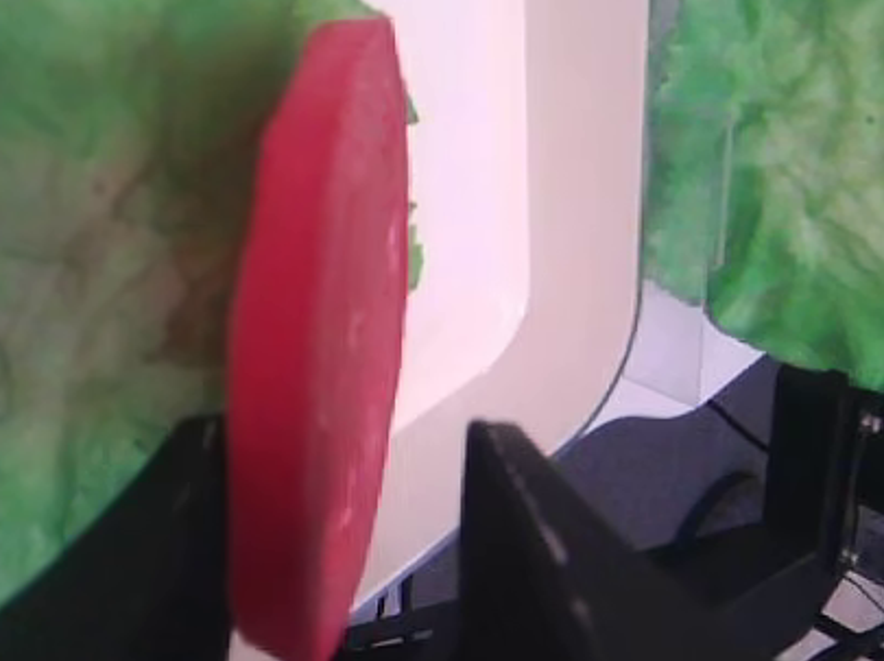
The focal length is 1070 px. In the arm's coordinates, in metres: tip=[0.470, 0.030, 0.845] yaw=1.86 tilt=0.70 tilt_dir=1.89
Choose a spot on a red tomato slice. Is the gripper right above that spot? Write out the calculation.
Red tomato slice: pixel (324, 332)
Going straight down, the gripper lands at: (139, 324)
Gap right in the image ≈ -0.009 m, after correcting for the viewing angle (in raw pixels, the point is right of the landing spot)
Gap up in the image ≈ 0.022 m
Image right, in the arm's axes = (cos(yaw), sin(yaw)) = (cos(1.86), sin(1.86)) = (-0.285, 0.958)
Image up, in the arm's axes = (-sin(yaw), cos(yaw)) = (-0.958, -0.285)
Move = gap right * image right + gap up * image up = -0.009 * (-0.285, 0.958) + 0.022 * (-0.958, -0.285) = (-0.019, -0.015) m
New position = tip + move = (0.470, 0.030) + (-0.019, -0.015) = (0.451, 0.015) m
Distance to move = sqrt((-0.019)^2 + (-0.015)^2) = 0.024 m
Lined up (within 0.02 m)? 0.024 >= 0.02, so no
